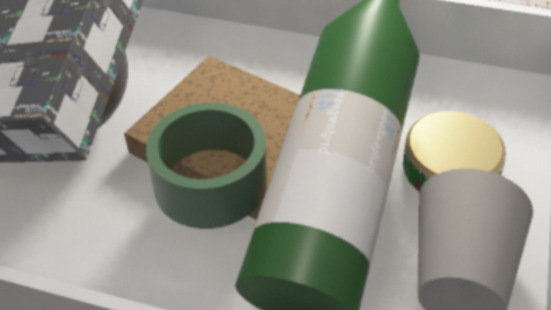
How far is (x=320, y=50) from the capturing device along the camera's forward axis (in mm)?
602

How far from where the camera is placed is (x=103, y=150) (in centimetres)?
68.5

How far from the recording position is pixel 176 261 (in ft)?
1.973

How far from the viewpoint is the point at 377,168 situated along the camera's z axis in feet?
1.776

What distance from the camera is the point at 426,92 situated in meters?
0.720

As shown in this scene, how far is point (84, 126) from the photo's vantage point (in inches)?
22.01

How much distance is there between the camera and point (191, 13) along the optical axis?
2.670ft
